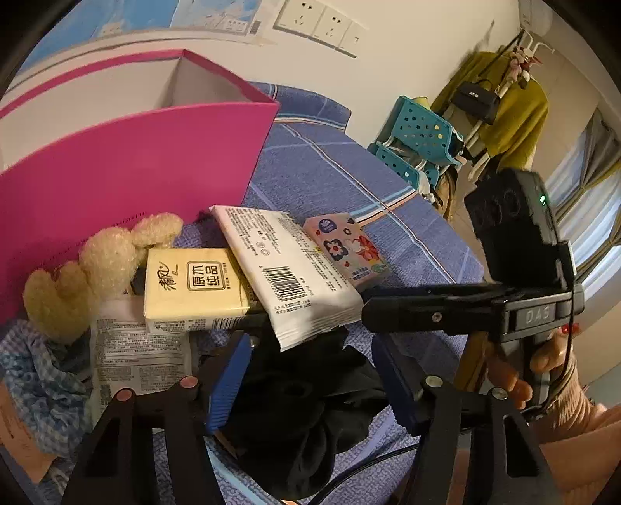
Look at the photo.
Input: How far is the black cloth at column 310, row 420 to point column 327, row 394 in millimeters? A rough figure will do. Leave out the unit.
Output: 16
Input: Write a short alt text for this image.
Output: Black grippers over packets, a plush toy and dark fabric on a blue cloth next to a pink box.
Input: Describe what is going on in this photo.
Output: An assortment of small items, including packets, a plush toy and dark cloth, is piled on a blue striped towel or cloth beside a pink box. Black gripper jaws reach in from the bottom edge, and on the right a hand holds another black device. Clothes and a bag hang on a rack in the background.
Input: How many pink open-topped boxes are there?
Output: Just one.
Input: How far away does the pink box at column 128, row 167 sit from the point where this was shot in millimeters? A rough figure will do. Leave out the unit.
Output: 92
